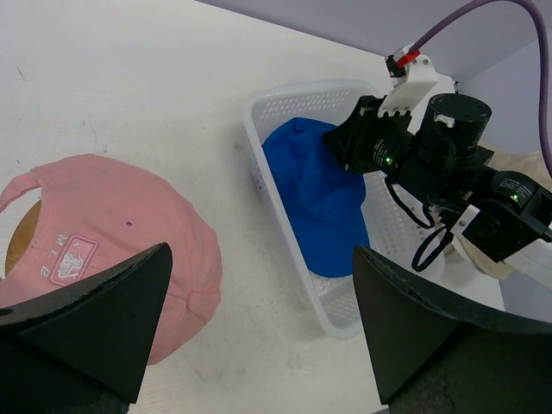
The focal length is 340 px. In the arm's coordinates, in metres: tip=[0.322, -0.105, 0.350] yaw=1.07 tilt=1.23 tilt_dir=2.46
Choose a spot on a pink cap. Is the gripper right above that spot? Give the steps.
Pink cap: pixel (106, 209)
Spot straight below the gripper: (196, 274)
Error right in the picture ≈ -0.065 m
Error up in the picture ≈ 0.037 m
Picture right, in the arm's axes = (cos(yaw), sin(yaw)) = (cos(1.07), sin(1.07)) = (0.480, 0.877)
Picture up, in the arm's axes = (-sin(yaw), cos(yaw)) = (-0.877, 0.480)
Move = error right * picture right + error up * picture up = -0.065 * (0.480, 0.877) + 0.037 * (-0.877, 0.480) = (-0.064, -0.039) m
New position = tip + move = (0.322, -0.105) + (-0.064, -0.039) = (0.258, -0.144) m
Length of the move = sqrt((-0.064)^2 + (-0.039)^2) = 0.075 m
Lined up (within 0.02 m)? 0.075 >= 0.02, so no
